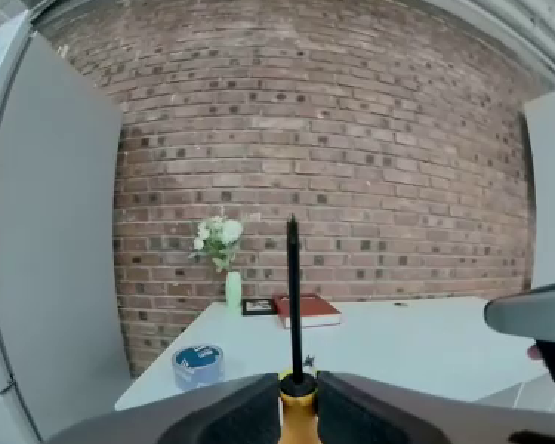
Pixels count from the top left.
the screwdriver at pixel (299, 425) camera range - 3.1 inches
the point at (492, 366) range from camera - 10.7 inches
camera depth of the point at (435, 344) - 15.9 inches
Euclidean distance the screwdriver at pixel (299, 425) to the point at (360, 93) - 42.9 inches
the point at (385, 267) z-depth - 32.8 inches
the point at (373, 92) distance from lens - 35.0 inches
